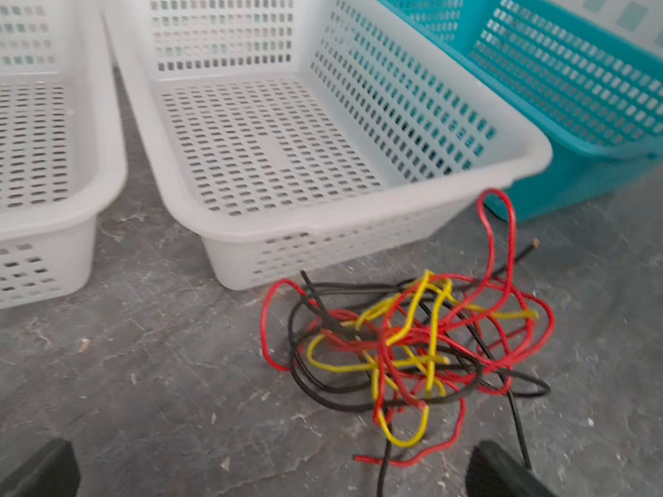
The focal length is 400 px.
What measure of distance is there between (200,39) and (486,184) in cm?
33.5

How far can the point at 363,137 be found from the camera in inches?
16.45

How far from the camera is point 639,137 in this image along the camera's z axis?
0.487 meters

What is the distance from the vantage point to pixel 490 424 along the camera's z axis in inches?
10.66

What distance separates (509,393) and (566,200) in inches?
8.01

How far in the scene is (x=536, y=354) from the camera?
317mm

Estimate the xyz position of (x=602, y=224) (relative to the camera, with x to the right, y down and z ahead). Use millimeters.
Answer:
(265, -23, 446)

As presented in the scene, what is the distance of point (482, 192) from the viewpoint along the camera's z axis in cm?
24.2

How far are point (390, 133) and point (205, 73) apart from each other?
0.217m

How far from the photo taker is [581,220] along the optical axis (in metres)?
0.442

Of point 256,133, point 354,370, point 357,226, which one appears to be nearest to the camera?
point 357,226

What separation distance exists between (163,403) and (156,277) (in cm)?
8.6

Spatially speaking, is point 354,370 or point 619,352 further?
point 619,352

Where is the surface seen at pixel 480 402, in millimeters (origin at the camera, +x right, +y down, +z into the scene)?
(94, 94, 279)

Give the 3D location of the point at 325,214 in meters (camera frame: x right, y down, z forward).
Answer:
(-0.004, -0.016, 0.195)

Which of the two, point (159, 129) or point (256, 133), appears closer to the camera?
point (159, 129)

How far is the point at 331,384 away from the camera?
25.7 cm

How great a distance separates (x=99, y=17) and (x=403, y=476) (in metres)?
0.359

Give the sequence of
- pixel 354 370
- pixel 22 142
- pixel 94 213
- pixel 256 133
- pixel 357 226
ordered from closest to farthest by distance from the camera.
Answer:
pixel 94 213, pixel 357 226, pixel 354 370, pixel 22 142, pixel 256 133

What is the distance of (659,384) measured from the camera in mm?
329

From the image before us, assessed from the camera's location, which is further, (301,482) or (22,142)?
(22,142)

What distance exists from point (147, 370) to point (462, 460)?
19.4 centimetres

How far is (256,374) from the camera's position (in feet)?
0.808
